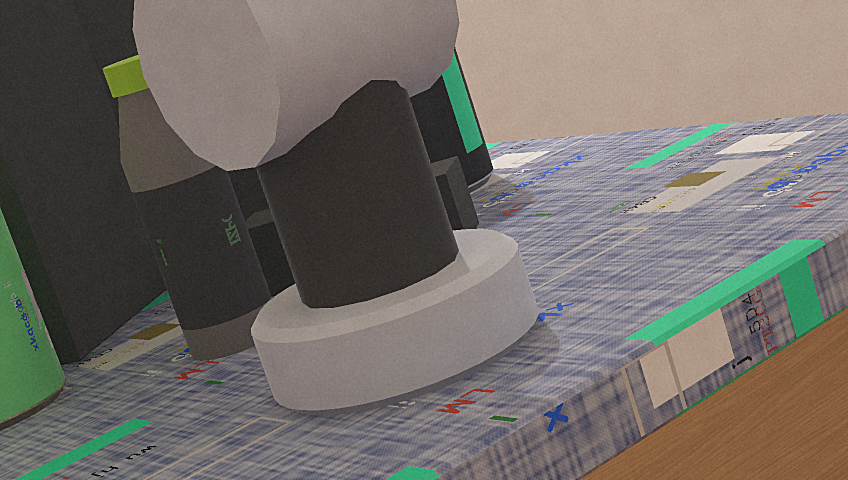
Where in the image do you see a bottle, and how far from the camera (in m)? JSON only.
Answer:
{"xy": [188, 223], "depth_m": 0.739}

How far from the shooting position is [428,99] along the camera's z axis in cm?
90.8

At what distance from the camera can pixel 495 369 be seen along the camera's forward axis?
0.612 metres

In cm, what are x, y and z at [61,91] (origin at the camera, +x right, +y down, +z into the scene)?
(-18.6, -7.6, 86.8)

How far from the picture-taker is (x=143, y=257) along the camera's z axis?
90.9cm

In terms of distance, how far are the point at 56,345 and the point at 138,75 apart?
16.5 centimetres

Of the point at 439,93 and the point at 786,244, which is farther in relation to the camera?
the point at 439,93

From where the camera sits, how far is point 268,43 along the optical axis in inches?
22.49

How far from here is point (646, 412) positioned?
584mm

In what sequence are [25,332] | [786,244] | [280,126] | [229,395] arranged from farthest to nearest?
[25,332], [229,395], [786,244], [280,126]

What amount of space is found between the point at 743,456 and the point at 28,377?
211.0cm

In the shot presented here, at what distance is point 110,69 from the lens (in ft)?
2.407

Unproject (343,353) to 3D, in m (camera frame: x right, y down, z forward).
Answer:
(-0.029, 0.040, 0.604)

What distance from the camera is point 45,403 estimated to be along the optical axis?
764mm

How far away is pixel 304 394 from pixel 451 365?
56 mm

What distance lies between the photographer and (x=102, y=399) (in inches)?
29.48

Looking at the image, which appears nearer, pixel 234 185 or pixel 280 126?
pixel 280 126

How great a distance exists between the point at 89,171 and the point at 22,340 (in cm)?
14.4
